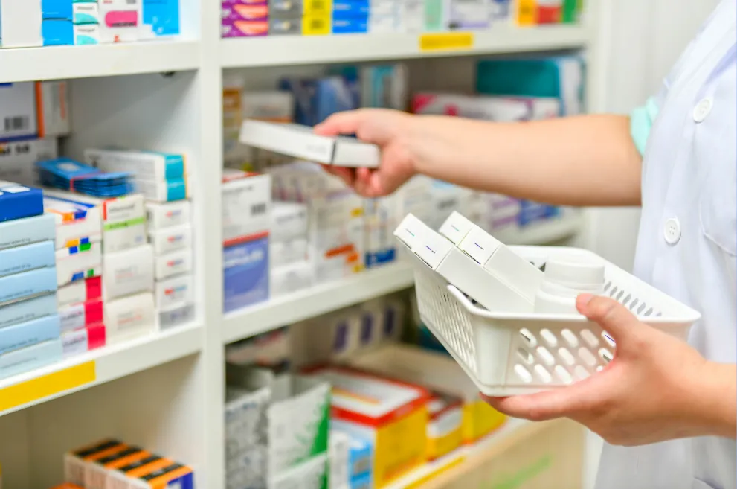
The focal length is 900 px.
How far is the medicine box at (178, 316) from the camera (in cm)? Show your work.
Edges: (158, 320), (194, 309)
Real size: about 5.0 cm
Apparent size = sqrt((194 - 158)^2 + (320 - 309)^2) = 38 px
Depth = focal length * real size / apparent size = 900 * 5.0 / 38 = 118.4 cm
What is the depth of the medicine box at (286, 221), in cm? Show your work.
Edges: (286, 201), (286, 242)
Real size: about 6.1 cm
Apparent size = 242 - 201 = 41 px
Depth = focal length * real size / apparent size = 900 * 6.1 / 41 = 133.9 cm
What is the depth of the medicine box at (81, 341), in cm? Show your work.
Edges: (62, 347), (105, 333)
Real size: about 5.4 cm
Apparent size = sqrt((105 - 62)^2 + (347 - 333)^2) = 45 px
Depth = focal length * real size / apparent size = 900 * 5.4 / 45 = 108.0 cm
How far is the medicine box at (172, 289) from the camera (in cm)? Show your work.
Edges: (154, 291), (193, 291)
Real size: about 5.0 cm
Apparent size = 193 - 154 = 39 px
Depth = focal length * real size / apparent size = 900 * 5.0 / 39 = 115.4 cm
